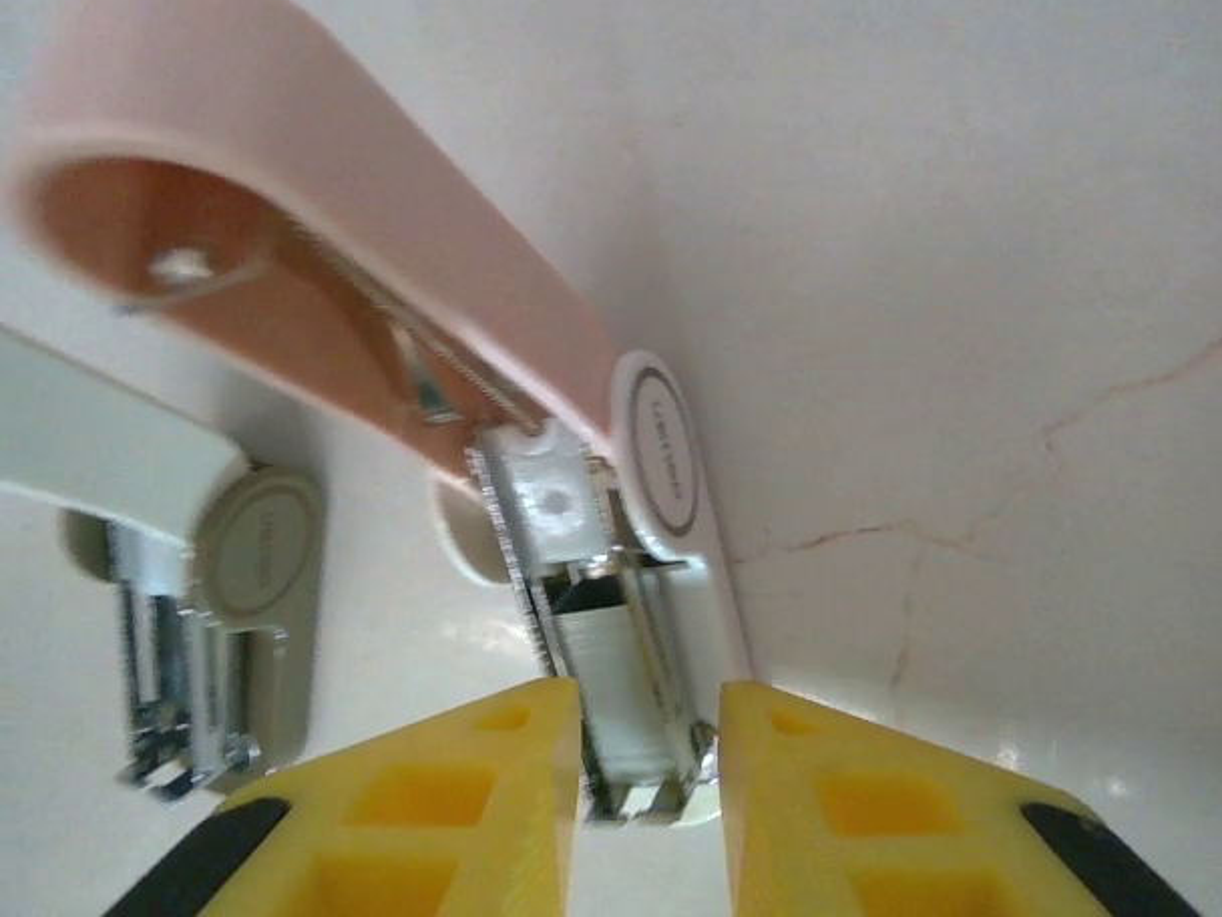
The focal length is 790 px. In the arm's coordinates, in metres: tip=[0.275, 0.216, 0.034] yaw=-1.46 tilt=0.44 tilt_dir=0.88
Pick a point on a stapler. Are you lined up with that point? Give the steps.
Stapler: pixel (204, 535)
Spot straight below the gripper: (663, 697)
Error right in the image ~ -0.065 m
Error up in the image ~ 0.016 m
Image right, in the arm's axes = (cos(yaw), sin(yaw)) = (cos(-1.46), sin(-1.46)) = (0.111, -0.994)
Image up, in the arm's axes = (-sin(yaw), cos(yaw)) = (0.994, 0.111)
Move = error right * image right + error up * image up = -0.065 * (0.111, -0.994) + 0.016 * (0.994, 0.111) = (0.009, 0.066) m
New position = tip + move = (0.275, 0.216) + (0.009, 0.066) = (0.284, 0.282) m
Distance to move = sqrt(0.009**2 + 0.066**2) = 0.067 m
Lined up (within 0.02 m)? 0.067 >= 0.02, so no
